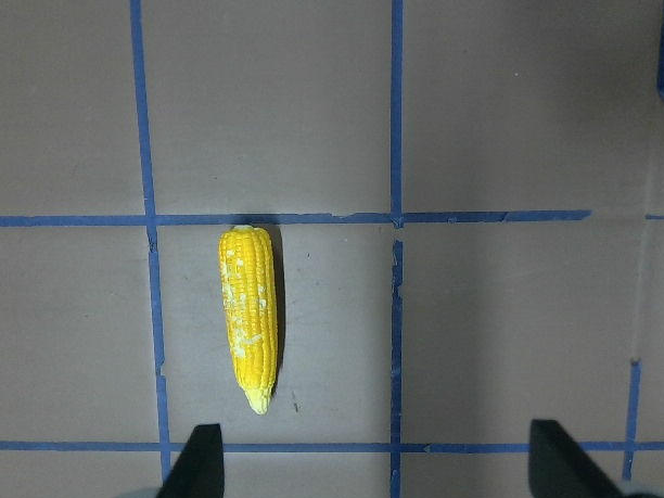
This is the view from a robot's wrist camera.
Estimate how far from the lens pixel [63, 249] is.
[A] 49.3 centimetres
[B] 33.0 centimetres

A

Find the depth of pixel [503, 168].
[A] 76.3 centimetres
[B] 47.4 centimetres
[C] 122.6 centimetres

B

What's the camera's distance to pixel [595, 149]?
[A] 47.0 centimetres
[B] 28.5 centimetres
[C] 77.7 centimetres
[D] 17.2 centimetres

A

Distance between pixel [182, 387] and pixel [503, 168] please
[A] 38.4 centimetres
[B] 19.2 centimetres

A

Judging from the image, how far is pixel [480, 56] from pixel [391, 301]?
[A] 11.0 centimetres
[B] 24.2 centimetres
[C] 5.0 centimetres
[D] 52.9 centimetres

B

